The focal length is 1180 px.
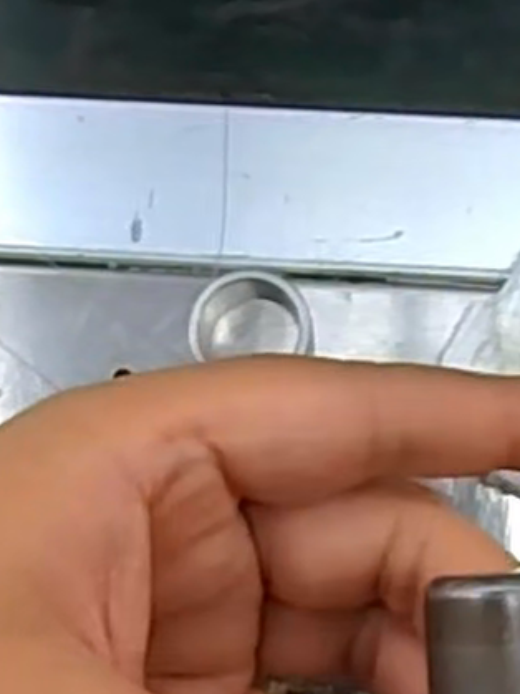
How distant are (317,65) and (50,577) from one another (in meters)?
0.160

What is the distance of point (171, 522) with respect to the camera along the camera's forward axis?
17.6 centimetres

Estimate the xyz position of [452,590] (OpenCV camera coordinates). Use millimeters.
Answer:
(27, 33, 167)

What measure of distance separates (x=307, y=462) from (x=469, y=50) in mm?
139

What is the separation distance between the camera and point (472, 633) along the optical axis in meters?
0.165

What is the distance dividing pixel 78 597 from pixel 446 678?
0.051 meters

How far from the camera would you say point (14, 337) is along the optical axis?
0.895 feet

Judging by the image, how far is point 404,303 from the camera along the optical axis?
0.265 meters

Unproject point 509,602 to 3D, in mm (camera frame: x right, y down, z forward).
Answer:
(34, 34, 166)

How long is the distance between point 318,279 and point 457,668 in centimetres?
12.0

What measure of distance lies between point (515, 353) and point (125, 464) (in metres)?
0.113

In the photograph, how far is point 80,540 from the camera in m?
0.168

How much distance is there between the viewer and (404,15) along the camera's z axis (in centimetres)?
28.2

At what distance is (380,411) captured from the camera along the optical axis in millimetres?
183

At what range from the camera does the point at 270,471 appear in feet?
0.588

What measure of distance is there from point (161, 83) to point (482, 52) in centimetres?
7.9

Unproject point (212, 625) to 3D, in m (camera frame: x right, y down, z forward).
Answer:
(-0.007, 0.043, 0.194)

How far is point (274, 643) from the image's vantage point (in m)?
0.208
